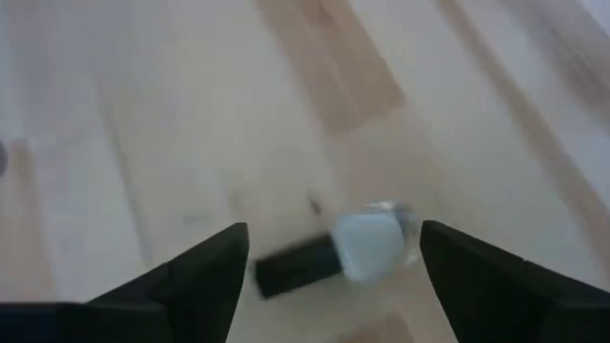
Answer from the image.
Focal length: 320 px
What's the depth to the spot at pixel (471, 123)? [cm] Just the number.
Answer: 13.7
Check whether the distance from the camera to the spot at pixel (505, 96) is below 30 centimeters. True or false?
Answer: True
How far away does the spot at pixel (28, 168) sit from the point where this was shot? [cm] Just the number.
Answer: 16.6
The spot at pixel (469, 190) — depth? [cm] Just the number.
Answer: 13.0
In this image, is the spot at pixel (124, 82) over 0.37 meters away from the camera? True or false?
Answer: False
